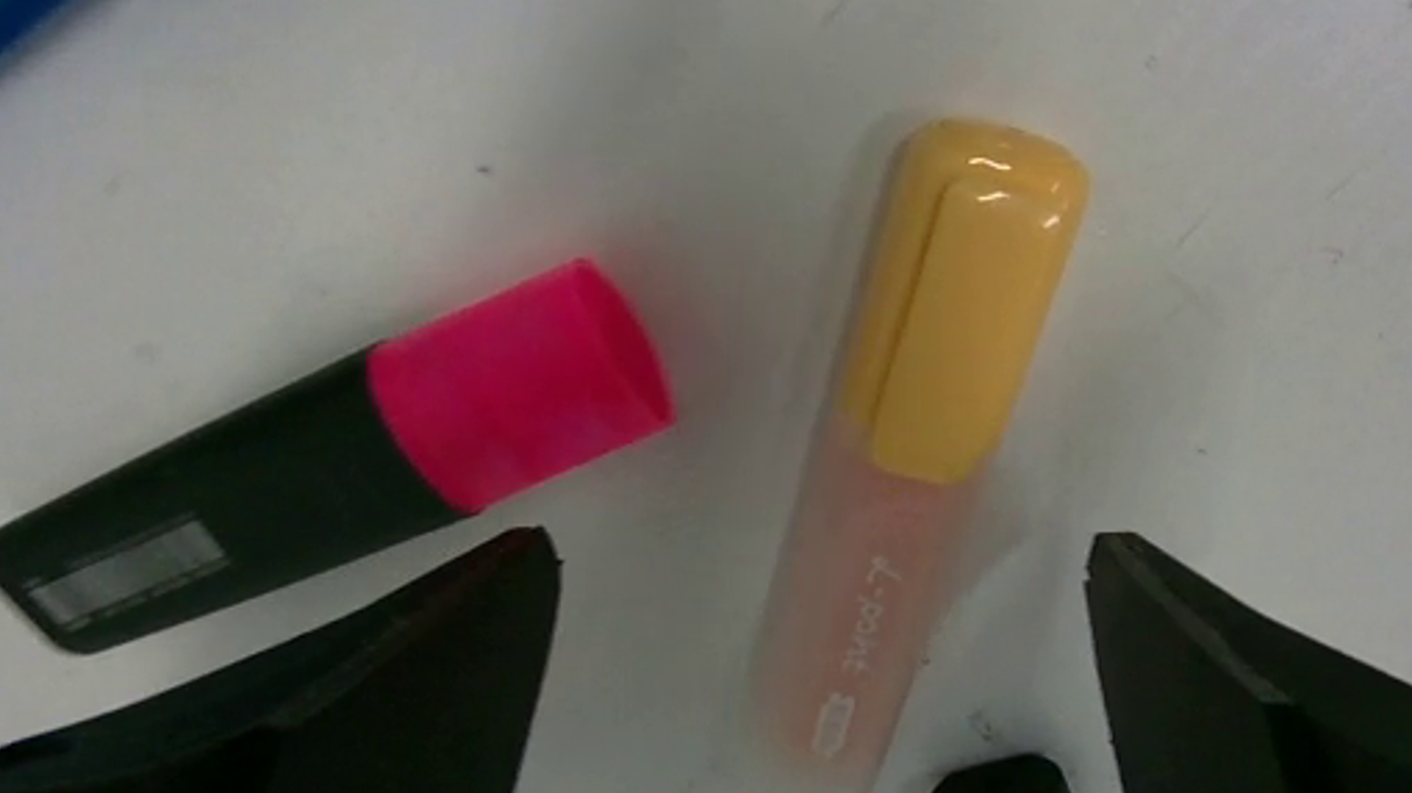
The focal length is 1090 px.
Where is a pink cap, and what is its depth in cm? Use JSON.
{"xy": [531, 381], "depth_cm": 13.9}
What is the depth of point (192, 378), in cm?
15.6
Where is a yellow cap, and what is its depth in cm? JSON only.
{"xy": [986, 198], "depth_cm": 12.9}
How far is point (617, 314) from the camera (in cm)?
14.5
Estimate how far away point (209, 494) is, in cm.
14.8
